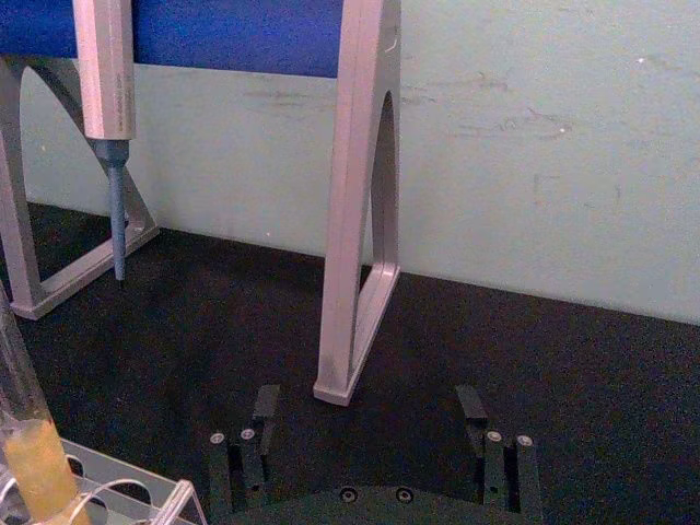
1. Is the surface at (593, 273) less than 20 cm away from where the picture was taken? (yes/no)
No.
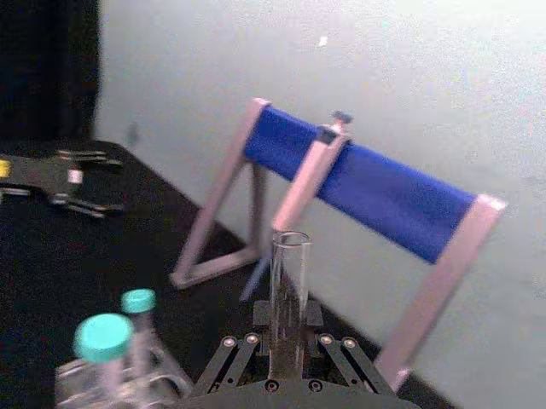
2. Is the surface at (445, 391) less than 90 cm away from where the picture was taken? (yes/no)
Yes.
